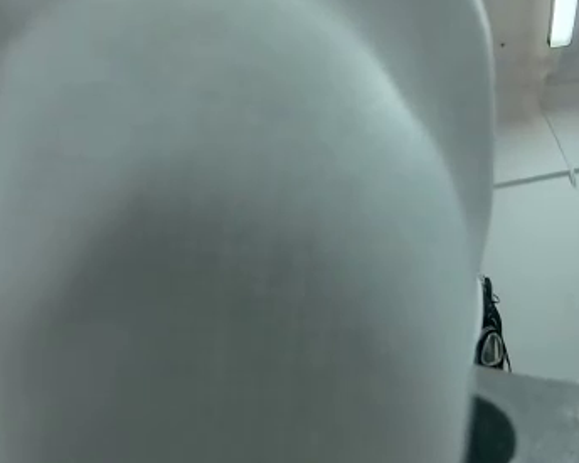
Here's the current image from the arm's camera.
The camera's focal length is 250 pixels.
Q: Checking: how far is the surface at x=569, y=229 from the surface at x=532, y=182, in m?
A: Approx. 0.55 metres.
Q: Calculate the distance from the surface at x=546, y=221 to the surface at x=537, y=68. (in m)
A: Approx. 1.74 metres.
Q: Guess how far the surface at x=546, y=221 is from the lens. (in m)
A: Approx. 1.53 metres.
